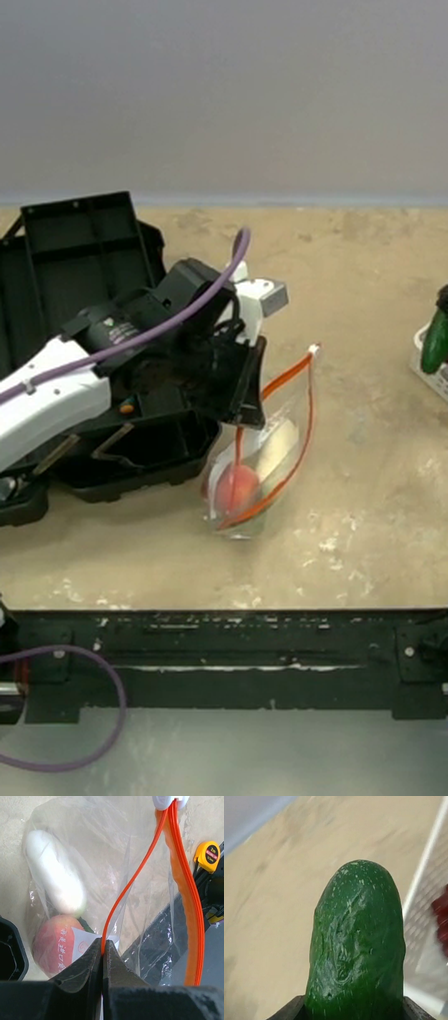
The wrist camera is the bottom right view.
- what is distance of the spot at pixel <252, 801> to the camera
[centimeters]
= 50
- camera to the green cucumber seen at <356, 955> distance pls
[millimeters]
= 111
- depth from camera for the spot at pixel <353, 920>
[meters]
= 0.11
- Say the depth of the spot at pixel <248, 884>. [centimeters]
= 51
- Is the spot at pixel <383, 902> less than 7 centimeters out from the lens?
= No
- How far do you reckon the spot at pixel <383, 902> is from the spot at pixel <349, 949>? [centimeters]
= 2
